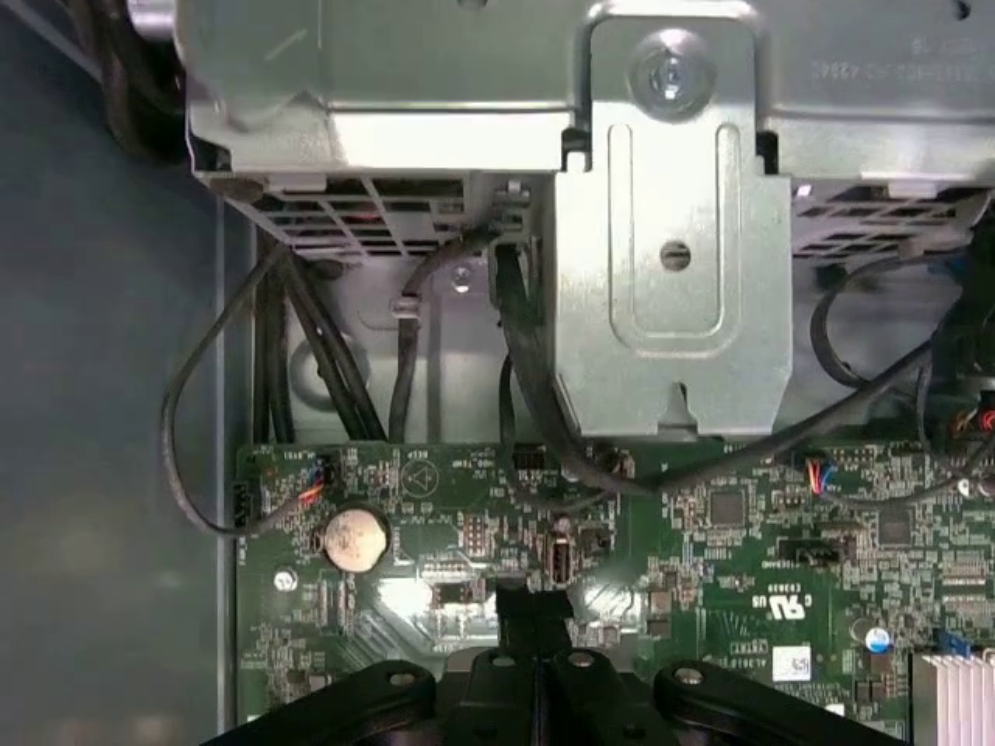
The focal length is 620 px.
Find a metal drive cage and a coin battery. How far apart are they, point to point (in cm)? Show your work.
Metal drive cage: at (667, 233), depth ≈ 12.5 cm
Coin battery: at (355, 536), depth ≈ 19.8 cm
Difference in the image plane ≈ 11.4 cm
Depth difference = 19.8 - 12.5 = 7.3 cm
Straight-line distance = √(difference in the image plane² + depth difference²) = √(11.4² + 7.3²) = 13.5 cm
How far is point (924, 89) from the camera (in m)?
0.128
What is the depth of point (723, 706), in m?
0.099
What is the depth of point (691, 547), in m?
0.208
